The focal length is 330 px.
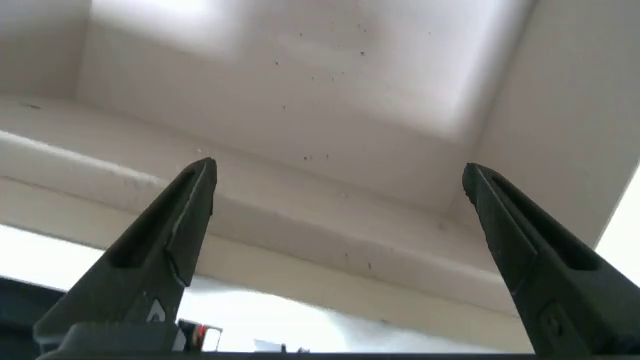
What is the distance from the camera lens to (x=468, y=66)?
24.6 centimetres

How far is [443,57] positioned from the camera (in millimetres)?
244
